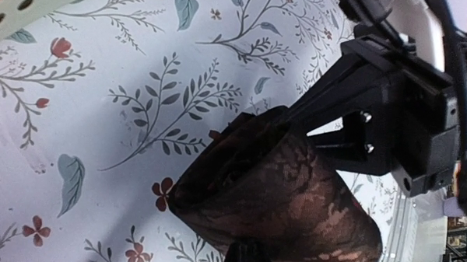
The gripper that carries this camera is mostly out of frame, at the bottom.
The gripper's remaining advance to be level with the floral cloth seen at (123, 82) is 0.062m.
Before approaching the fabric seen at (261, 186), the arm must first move 0.005m right and 0.031m up.
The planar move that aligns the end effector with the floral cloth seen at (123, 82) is 0.066m left and 0.049m up.
